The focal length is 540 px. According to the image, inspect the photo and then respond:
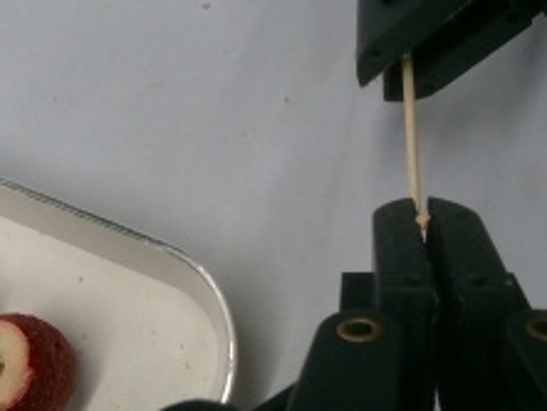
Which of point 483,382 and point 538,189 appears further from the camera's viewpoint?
point 538,189

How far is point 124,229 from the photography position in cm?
14.4

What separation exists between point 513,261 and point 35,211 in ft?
0.430

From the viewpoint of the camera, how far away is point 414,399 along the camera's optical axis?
7.3cm

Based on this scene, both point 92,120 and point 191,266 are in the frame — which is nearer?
point 191,266

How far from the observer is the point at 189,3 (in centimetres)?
18.9

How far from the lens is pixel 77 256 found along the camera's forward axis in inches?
6.39

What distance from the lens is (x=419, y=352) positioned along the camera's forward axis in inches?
2.86

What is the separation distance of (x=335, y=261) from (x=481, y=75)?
7.3 centimetres

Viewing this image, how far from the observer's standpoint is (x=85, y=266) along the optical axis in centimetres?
16.1

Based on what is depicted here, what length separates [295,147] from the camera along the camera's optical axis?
0.163 meters

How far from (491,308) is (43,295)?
130 mm

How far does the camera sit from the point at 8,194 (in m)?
0.157

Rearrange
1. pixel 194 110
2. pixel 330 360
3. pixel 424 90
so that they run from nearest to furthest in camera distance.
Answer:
pixel 330 360 → pixel 424 90 → pixel 194 110

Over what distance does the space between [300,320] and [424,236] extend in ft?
0.207

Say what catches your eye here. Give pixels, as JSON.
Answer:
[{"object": "thin wooden skewer", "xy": [412, 139]}]

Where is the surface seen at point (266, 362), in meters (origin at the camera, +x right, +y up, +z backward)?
(-0.001, -0.042, -0.144)

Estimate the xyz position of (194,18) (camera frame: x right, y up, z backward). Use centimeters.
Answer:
(-2.5, 6.2, -18.6)
